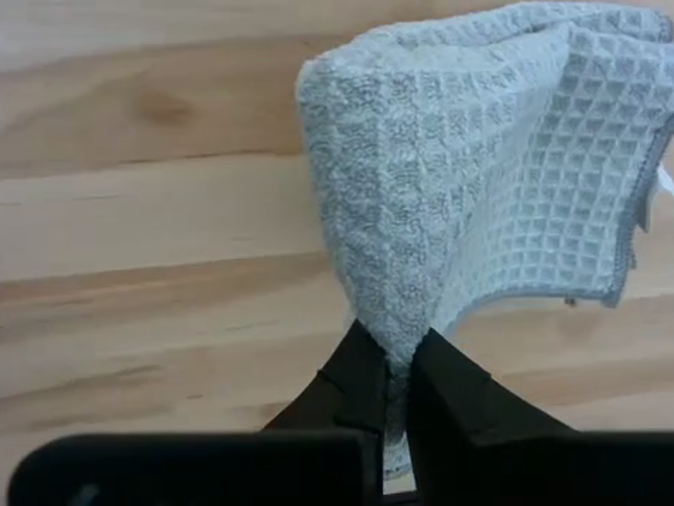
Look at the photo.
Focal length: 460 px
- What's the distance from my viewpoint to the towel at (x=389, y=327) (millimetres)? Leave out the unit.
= 92
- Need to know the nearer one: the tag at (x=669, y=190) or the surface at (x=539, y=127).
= surface at (x=539, y=127)
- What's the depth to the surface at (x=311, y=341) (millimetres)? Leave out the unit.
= 230
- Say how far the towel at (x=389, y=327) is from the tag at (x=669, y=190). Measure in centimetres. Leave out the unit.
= 19
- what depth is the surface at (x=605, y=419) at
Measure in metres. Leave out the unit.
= 0.29
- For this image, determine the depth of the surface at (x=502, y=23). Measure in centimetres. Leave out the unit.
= 13
